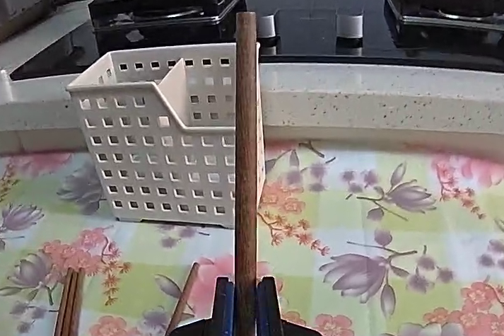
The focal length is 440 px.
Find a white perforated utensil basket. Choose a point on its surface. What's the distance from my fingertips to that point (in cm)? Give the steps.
Where the fingertips would meet: at (244, 306), depth ≈ 12.9 cm
White perforated utensil basket: at (153, 109), depth ≈ 33.1 cm
Ahead = object depth - fingertip depth = 33.1 - 12.9 = 20.2 cm
Right of the fingertips ≈ -6.9 cm
Down from the fingertips ≈ -9.6 cm
Distance = √(ahead² + right² + down²) = √(20.2² + (-6.9)² + (-9.6)²) = 23.4 cm
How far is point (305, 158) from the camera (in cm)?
45.4
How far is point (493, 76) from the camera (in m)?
0.405
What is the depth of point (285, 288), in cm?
33.6
